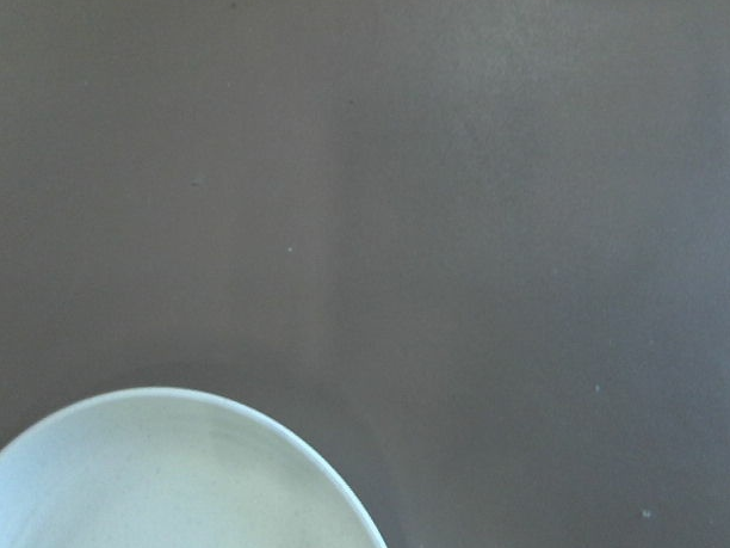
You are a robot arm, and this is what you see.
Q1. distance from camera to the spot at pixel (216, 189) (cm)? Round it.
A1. roughly 26 cm

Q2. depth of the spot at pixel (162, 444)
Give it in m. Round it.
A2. roughly 0.22 m

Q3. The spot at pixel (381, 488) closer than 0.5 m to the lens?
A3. yes

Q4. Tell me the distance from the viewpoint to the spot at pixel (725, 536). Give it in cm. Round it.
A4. roughly 19 cm

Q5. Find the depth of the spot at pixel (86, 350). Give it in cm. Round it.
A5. roughly 25 cm

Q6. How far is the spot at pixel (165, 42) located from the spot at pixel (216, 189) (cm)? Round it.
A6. roughly 9 cm

